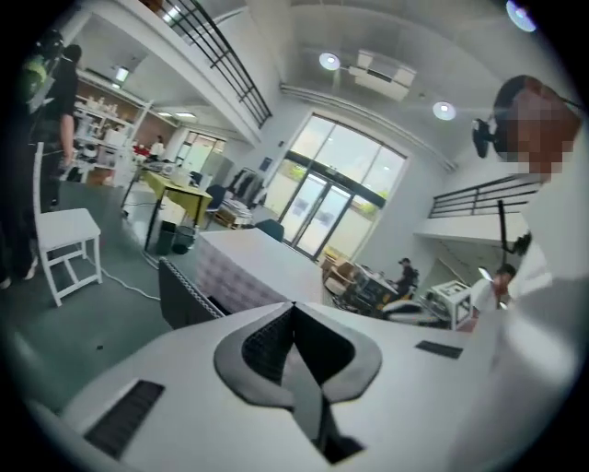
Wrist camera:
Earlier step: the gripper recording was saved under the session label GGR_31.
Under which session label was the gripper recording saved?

The gripper recording was saved under the session label GGR_31.

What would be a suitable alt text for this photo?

A fisheye view from a gripper shows a bright, high-ceilinged workspace with tables, chairs and several people.

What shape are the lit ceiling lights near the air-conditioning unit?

The lit ceiling lights are round.

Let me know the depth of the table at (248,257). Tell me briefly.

From the viewpoint of this photo, the table at (248,257) is 0.69 metres away.

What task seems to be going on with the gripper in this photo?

No clear task; gripper held empty

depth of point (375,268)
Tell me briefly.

The distance from the camera to point (375,268) is 3.47 metres.

